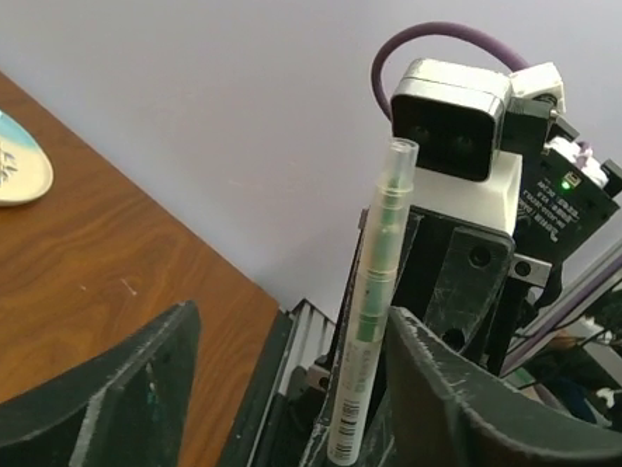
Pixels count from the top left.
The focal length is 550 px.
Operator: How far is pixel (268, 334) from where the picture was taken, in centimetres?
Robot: The camera is 75.9 centimetres from pixel (268, 334).
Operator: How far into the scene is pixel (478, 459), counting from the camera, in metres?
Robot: That's 0.066 metres.
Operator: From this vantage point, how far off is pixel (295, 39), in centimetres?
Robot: Depth: 79.2 centimetres.
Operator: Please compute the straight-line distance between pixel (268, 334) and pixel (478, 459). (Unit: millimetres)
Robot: Straight line: 707 millimetres.
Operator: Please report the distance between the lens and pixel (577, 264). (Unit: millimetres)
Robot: It's 832 millimetres away.
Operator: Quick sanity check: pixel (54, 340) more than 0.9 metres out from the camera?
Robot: No
